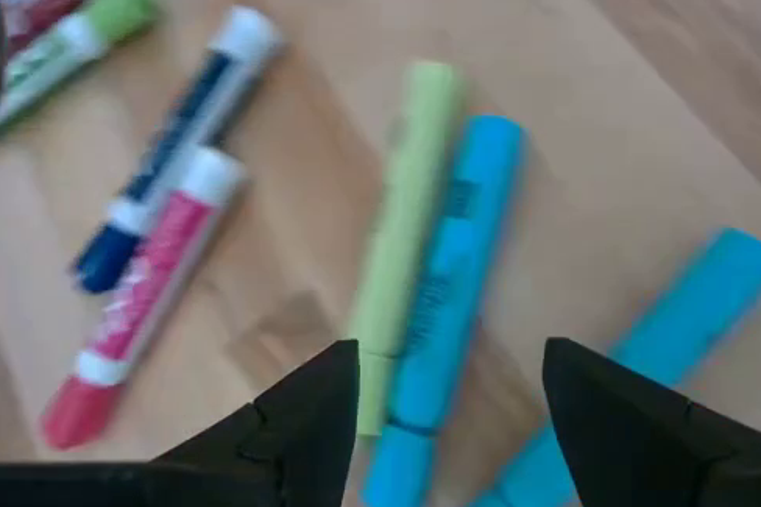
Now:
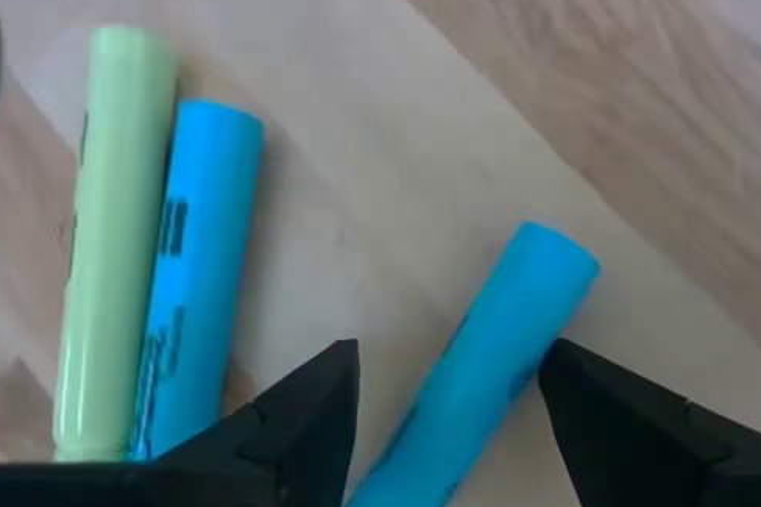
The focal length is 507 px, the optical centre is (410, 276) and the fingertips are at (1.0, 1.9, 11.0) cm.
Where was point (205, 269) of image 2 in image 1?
[480, 230]
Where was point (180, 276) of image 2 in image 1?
[466, 232]
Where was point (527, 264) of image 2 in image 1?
[724, 260]
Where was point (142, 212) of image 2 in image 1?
[433, 187]
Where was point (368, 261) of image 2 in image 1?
[588, 242]
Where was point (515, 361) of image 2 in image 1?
[702, 331]
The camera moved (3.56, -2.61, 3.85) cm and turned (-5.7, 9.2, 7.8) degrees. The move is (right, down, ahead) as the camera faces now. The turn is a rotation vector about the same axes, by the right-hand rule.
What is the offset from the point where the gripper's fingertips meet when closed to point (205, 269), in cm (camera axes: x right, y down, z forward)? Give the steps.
Same point in image 1: (480, 230)
Lens distortion: small
Corrected for the turn = (480, 230) rotated by (5.7, -9.2, -7.8) degrees = (388, 176)
Shift in x = 388 - 205 = 183 px
Pixels from centre = 388 - 410 = -22 px
Depth = (focal length × move right - pixels from centre × move ahead) / shift = (507 × 3.56 - (-22) × 3.85) / 183 = (1804.92 - (-84.7)) / 183 = 1889.62 / 183 = 10.3 cm
Right of the camera = (x - centre x) × depth / focal length = (205 - 410) × 10.3 / 507 = -4.2 cm
Down from the camera = (y - centre y) × depth / focal length = (269 - 276) × 10.3 / 507 = -0.1 cm
Offset = (right, down, depth) - fingertips = (-4.2, -0.1, 10.3) - (1.0, 1.9, 11.0) = (-5.2, -2.0, -0.7) cm
Is that point where the fingertips would close? no
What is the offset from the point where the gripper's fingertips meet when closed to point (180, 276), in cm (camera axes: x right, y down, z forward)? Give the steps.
Same point in image 1: (466, 232)
Lens distortion: small
Corrected for the turn = (466, 232) rotated by (5.7, -9.2, -7.8) degrees = (375, 179)
Shift in x = 375 - 180 = 195 px
Pixels from centre = 375 - 410 = -35 px
Depth = (focal length × move right - pixels from centre × move ahead) / shift = (507 × 3.56 - (-35) × 3.85) / 195 = (1804.92 - (-134.75)) / 195 = 1939.67 / 195 = 9.9 cm
Right of the camera = (x - centre x) × depth / focal length = (180 - 410) × 9.9 / 507 = -4.5 cm
Down from the camera = (y - centre y) × depth / focal length = (276 - 276) × 9.9 / 507 = 0.0 cm
Offset = (right, down, depth) - fingertips = (-4.5, 0.0, 9.9) - (1.0, 1.9, 11.0) = (-5.5, -1.9, -1.1) cm
Is that point where the fingertips would close? no
